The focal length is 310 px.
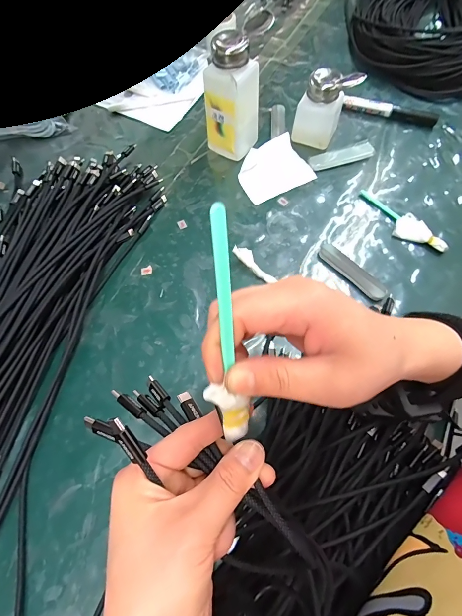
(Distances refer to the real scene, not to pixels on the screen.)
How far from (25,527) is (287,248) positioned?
36.3 cm

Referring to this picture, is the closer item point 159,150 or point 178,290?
point 178,290

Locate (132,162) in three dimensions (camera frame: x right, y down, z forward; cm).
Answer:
(-13.6, -20.1, 43.0)

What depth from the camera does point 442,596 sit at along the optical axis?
16.6 centimetres

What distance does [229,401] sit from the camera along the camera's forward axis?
0.151 metres

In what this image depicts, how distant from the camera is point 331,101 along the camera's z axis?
1.261 ft

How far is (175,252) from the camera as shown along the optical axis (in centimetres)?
36.9

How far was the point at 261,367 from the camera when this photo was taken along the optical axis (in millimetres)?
146

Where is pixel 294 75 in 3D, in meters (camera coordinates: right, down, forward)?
(0.102, -0.375, 0.502)

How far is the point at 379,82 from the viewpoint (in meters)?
0.486

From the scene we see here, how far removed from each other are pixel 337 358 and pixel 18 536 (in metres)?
0.302

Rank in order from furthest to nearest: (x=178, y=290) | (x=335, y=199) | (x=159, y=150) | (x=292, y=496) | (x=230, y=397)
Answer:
(x=159, y=150) → (x=335, y=199) → (x=178, y=290) → (x=292, y=496) → (x=230, y=397)

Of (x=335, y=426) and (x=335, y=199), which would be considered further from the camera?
(x=335, y=199)

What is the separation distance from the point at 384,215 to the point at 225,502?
14.22 inches

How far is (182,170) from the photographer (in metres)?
0.421

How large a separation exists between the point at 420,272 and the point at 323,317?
0.891 feet

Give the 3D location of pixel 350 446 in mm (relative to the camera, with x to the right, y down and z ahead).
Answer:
(96, 112, 251)

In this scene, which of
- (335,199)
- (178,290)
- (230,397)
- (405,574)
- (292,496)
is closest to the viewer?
(230,397)

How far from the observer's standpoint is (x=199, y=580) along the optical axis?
0.135 metres

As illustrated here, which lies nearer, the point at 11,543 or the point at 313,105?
the point at 11,543

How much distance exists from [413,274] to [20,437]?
0.432 meters

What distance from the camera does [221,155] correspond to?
0.429m
